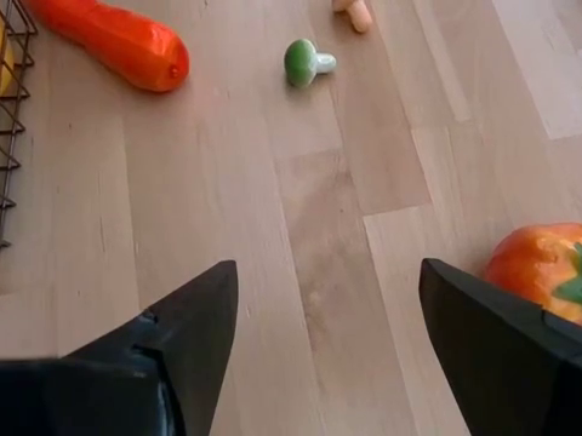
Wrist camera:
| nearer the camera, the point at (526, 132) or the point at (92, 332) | the point at (92, 332) |
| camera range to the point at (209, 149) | 26 cm |
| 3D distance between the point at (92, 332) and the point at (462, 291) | 21 cm |
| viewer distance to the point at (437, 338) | 9 cm |
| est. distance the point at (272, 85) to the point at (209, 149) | 7 cm |
